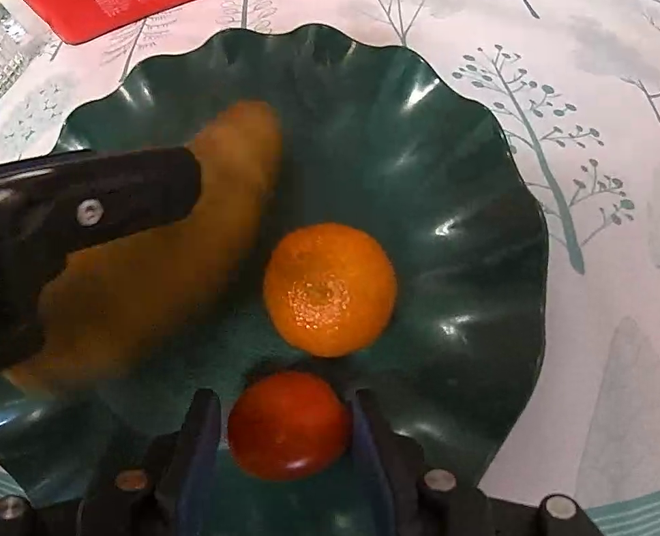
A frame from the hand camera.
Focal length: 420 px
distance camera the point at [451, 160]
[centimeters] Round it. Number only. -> 15
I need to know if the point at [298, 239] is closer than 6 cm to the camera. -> No.
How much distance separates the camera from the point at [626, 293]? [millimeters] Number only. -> 136
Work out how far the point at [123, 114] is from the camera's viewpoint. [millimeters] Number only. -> 187
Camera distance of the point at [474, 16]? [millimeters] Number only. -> 206
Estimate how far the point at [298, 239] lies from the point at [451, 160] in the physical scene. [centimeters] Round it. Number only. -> 7
